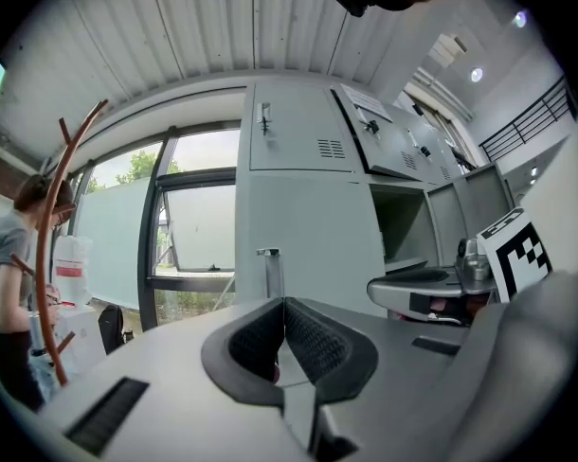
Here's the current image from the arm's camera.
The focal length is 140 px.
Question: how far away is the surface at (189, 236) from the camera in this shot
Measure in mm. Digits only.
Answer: 1139

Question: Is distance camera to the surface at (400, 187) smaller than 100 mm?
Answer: nope

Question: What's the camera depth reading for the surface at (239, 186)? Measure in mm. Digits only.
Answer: 288

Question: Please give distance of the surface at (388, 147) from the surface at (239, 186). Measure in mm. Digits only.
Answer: 448

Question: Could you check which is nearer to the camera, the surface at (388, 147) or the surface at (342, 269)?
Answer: surface at (342, 269)

